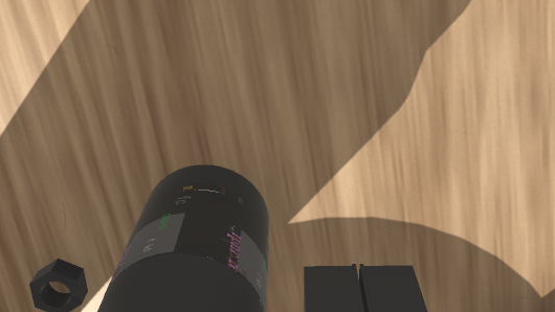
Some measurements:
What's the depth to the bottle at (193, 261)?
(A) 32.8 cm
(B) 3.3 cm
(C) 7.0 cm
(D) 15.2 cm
(D)
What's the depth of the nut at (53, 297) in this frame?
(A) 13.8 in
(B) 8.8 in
(B)
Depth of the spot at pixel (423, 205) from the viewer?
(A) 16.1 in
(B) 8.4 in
(B)
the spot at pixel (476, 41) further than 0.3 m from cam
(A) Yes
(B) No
(B)
